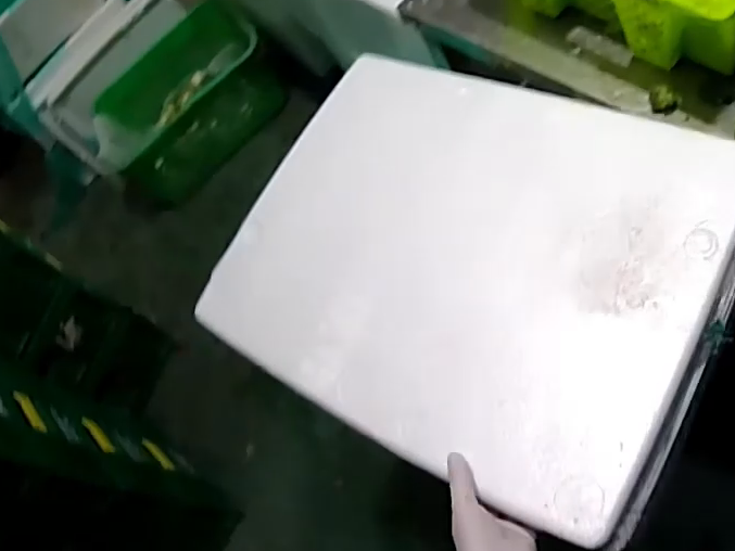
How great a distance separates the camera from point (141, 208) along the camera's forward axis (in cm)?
214.5

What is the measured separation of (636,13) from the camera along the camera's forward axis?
25.09 inches

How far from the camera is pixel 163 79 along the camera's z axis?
2295 mm

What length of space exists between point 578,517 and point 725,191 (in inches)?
13.14

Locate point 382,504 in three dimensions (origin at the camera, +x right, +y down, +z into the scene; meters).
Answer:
(0.007, 0.534, 1.521)

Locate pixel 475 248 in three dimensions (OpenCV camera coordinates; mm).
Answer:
(109, -28, 664)

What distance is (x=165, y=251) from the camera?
6.911ft

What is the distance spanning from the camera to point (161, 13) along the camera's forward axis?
2.08 m

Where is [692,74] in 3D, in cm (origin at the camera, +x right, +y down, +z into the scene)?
(37.0, -23.2, 68.1)

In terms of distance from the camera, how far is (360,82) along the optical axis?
0.85 meters

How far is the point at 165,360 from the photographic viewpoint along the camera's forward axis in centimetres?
195.1

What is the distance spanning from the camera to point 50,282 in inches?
63.52

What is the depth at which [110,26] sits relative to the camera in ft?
6.74
